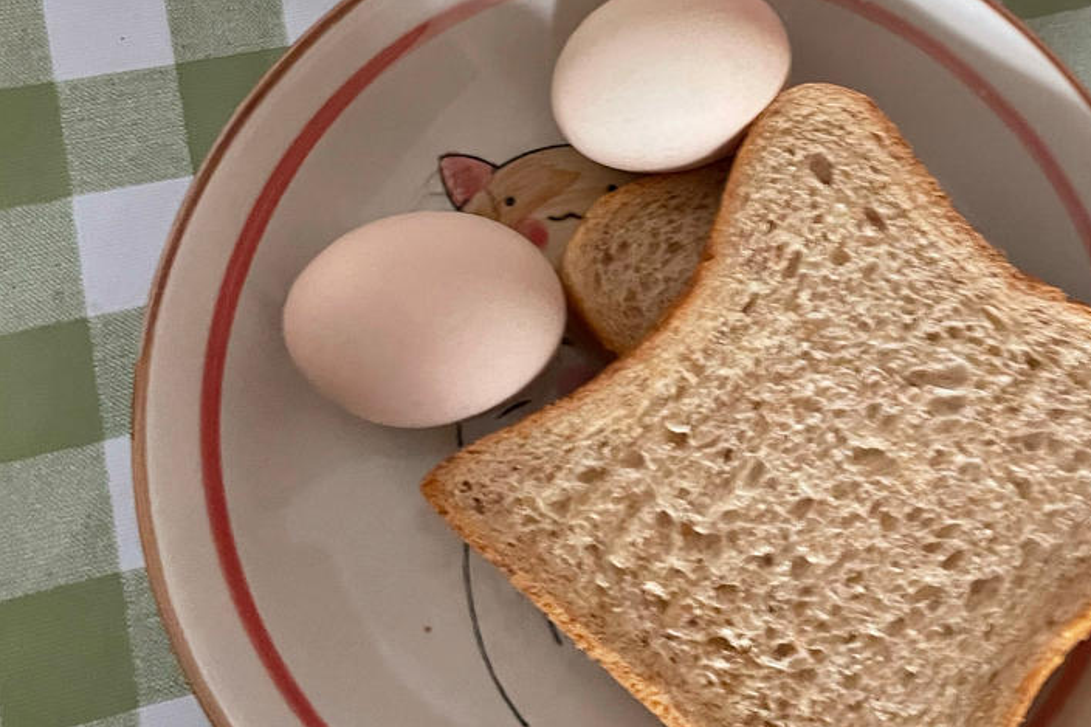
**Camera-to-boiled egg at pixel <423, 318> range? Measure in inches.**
Depth: 14.1in.

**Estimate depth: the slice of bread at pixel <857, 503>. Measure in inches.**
It's roughly 14.9in from the lens.

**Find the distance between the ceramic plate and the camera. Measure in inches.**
Estimated at 14.4in.

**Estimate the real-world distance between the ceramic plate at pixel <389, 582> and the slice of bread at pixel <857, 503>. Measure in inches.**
Approximately 3.5in.

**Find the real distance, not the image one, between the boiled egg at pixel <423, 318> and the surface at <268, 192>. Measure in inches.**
~1.6in

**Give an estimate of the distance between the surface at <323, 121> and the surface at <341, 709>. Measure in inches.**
I get 4.3in.

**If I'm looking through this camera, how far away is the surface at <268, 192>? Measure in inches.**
It's about 14.7in away.

